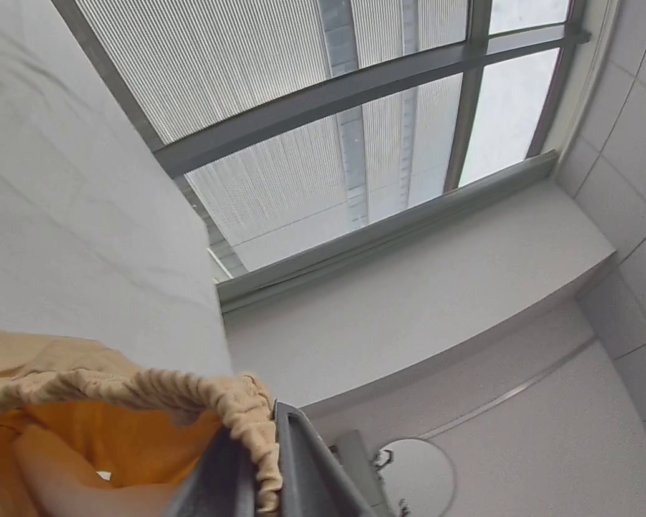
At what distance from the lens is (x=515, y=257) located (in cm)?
212.7

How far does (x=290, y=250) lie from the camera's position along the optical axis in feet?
6.846

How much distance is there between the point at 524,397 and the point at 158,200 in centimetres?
276.2

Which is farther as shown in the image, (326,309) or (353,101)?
(326,309)

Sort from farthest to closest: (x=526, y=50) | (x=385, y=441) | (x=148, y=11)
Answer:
(x=385, y=441), (x=526, y=50), (x=148, y=11)

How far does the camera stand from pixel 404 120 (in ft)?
5.294

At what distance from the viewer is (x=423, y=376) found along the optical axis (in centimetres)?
233.6

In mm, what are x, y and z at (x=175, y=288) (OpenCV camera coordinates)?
(-435, 93, 896)

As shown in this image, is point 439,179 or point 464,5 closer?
point 464,5

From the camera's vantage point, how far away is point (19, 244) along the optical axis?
334 millimetres

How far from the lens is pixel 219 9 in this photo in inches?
35.78

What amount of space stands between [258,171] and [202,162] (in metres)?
0.296

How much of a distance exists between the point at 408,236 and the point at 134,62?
1885 mm

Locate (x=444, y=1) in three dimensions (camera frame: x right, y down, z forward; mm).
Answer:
(619, -1161, 1226)

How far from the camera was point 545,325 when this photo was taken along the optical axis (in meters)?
2.424

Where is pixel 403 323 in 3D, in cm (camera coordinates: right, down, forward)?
(50.1, 40.1, 199.5)

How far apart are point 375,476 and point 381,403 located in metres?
0.568

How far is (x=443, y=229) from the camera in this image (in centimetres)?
225.2

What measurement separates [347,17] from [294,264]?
4.502 feet

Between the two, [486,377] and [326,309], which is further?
[486,377]

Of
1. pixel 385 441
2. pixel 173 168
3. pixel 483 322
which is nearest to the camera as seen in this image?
pixel 173 168

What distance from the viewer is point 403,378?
207.4 cm

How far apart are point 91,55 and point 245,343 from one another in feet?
5.769
